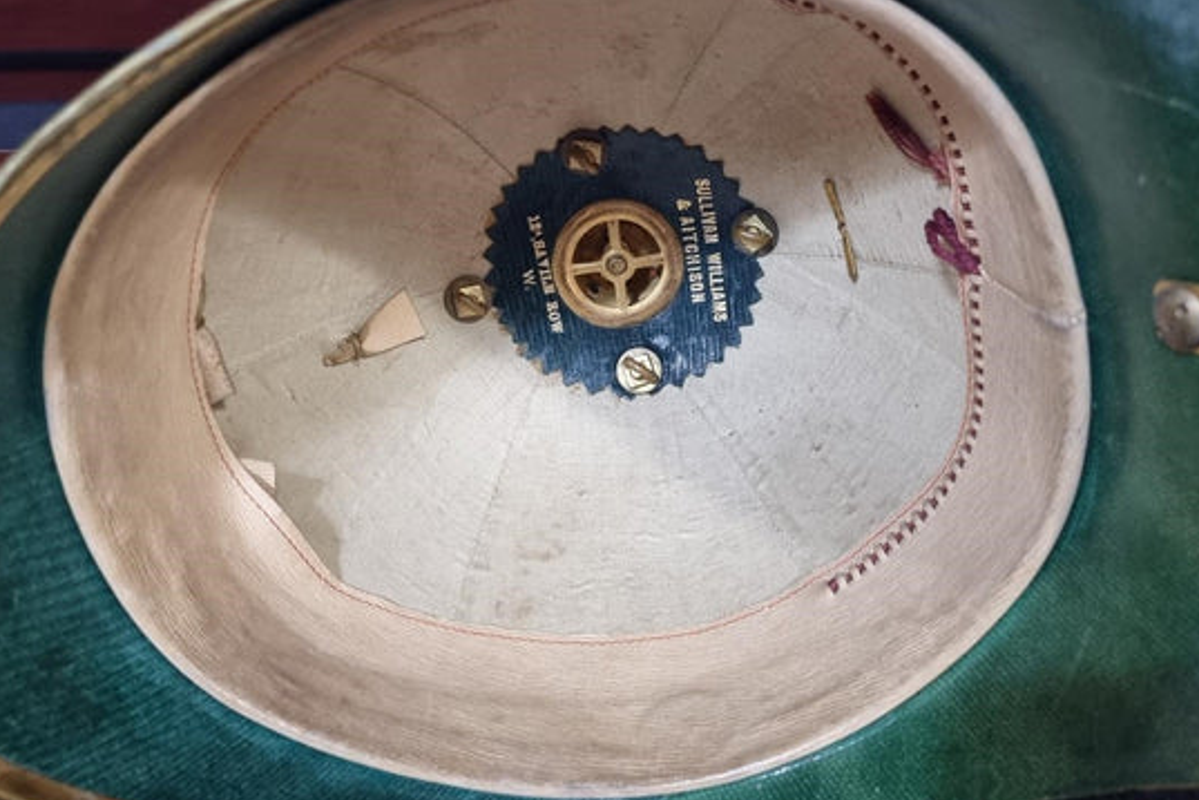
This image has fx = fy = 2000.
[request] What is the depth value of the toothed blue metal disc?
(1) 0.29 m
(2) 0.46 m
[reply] (2) 0.46 m
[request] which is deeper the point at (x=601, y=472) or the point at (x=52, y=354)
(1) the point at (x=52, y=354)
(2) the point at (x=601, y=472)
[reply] (2) the point at (x=601, y=472)
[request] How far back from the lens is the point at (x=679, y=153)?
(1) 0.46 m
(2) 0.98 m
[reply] (1) 0.46 m
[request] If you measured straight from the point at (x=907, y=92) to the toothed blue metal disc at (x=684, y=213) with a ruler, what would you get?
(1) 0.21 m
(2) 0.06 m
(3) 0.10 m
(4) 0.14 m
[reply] (2) 0.06 m
